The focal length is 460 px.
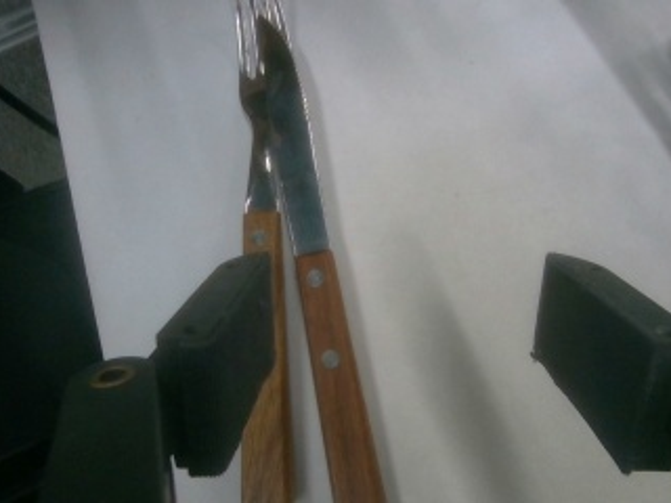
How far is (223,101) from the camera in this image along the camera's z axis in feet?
0.637

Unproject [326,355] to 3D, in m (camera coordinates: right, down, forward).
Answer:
(-0.003, 0.034, 0.148)

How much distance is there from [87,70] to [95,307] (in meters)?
0.109

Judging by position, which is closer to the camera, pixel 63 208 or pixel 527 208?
pixel 527 208

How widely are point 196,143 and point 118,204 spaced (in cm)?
4.0

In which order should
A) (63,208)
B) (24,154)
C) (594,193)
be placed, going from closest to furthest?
1. (594,193)
2. (63,208)
3. (24,154)

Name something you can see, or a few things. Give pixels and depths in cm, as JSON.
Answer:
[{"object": "knife", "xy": [313, 273], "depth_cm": 15.6}, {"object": "fork", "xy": [258, 198], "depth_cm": 16.7}]

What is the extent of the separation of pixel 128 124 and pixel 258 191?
0.075 metres

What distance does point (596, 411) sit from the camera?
0.078 meters

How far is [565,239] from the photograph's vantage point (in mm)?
155

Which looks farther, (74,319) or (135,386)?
(74,319)

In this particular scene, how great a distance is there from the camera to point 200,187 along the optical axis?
7.29 inches

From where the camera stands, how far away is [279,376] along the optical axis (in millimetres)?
149

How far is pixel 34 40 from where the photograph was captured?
112.8 cm

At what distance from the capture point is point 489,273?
0.157m

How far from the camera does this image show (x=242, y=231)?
0.177 meters

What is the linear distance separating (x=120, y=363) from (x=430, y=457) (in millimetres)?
110

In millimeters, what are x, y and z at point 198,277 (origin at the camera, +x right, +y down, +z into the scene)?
(-51, 10, 175)
